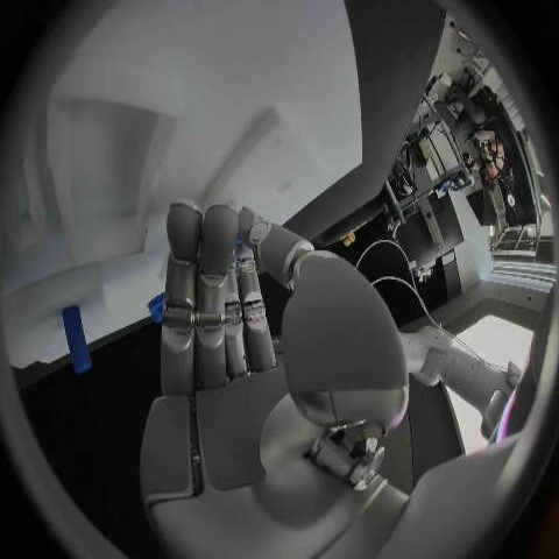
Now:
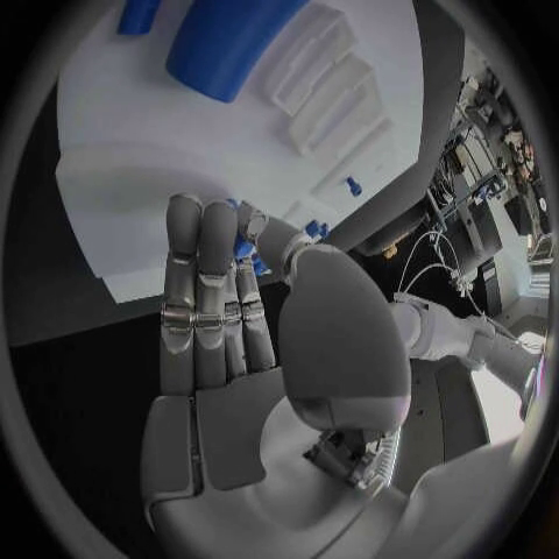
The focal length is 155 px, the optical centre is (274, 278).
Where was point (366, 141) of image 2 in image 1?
[231, 160]
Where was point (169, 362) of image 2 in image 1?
on the gripper
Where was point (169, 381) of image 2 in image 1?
on the gripper
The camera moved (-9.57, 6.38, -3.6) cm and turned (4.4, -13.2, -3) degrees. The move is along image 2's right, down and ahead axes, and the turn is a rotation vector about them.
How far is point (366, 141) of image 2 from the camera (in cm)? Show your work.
Match in image 1: (231, 160)
Lens distortion: too large to triangulate
Depth by eye ~ 11.8 cm
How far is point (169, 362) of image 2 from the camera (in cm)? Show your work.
Match in image 1: it moves with the camera, so can't triangulate
Depth by eye ~ 6.6 cm
